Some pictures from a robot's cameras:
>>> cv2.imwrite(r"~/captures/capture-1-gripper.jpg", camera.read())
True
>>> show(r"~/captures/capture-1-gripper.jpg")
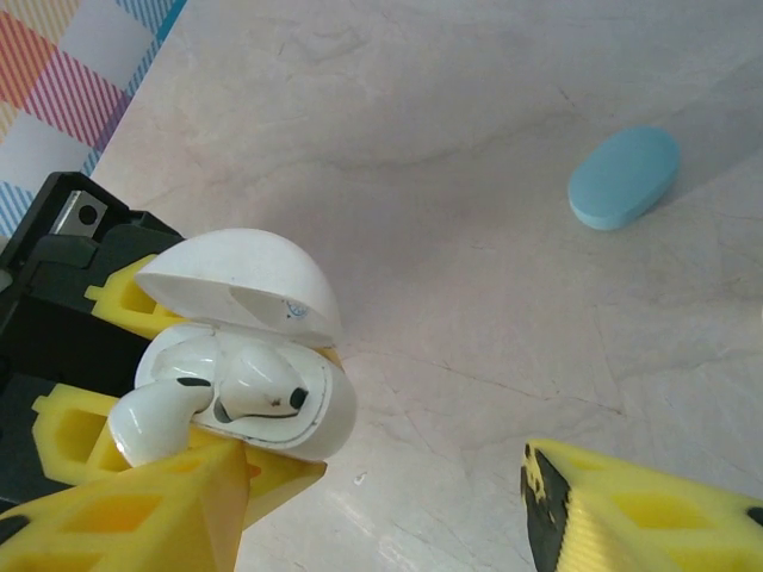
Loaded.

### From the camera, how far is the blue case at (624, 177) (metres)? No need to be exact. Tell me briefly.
Roughly 0.25 m from the viewpoint.

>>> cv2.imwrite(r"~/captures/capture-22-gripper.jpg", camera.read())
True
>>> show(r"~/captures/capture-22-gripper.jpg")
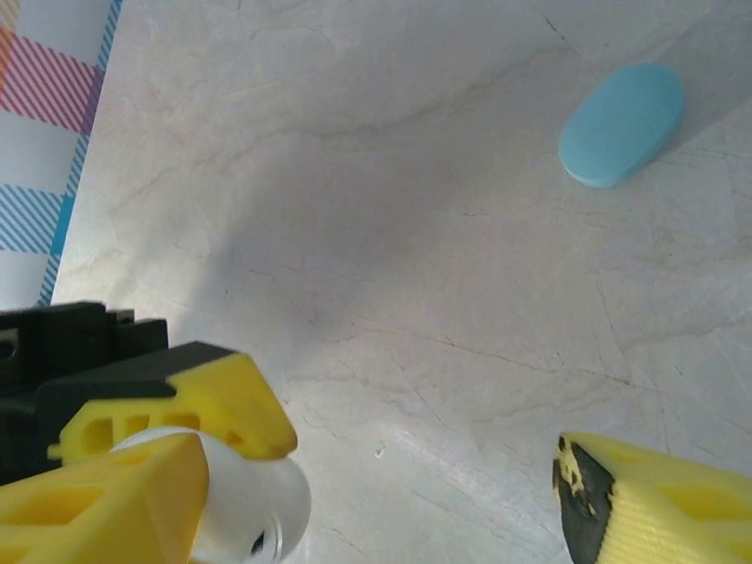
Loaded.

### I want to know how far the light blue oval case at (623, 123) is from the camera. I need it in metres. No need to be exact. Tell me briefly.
I'd say 0.22 m.

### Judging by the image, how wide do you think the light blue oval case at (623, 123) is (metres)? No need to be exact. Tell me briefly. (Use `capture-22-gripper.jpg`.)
Maybe 0.04 m.

